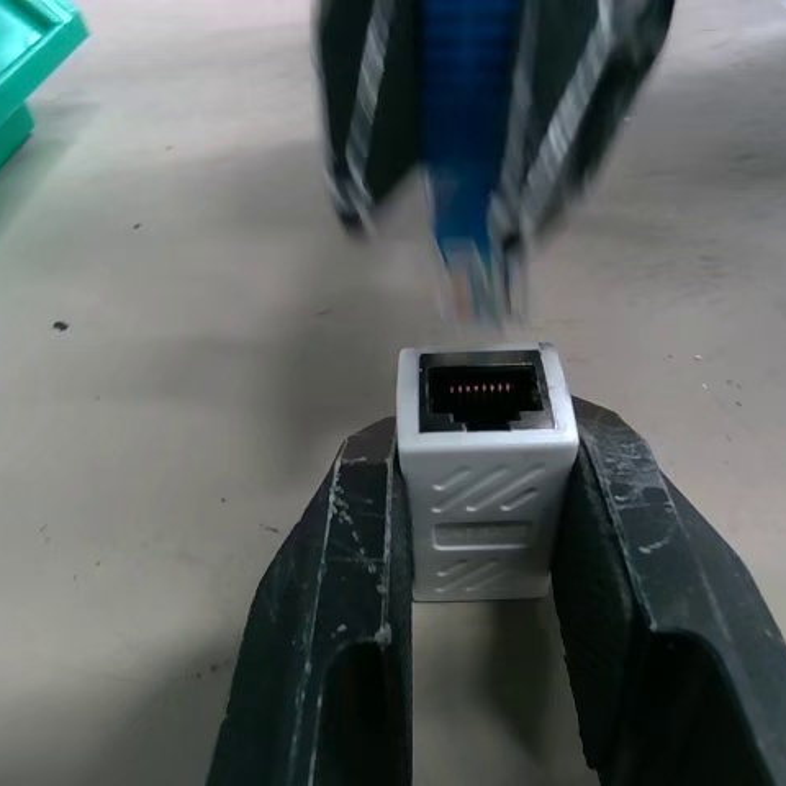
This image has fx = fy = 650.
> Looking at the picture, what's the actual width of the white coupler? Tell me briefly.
Probably around 0.020 m.
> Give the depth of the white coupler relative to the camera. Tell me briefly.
The white coupler sits about 0.076 m away.
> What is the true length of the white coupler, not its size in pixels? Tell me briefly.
0.034 m, roughly.
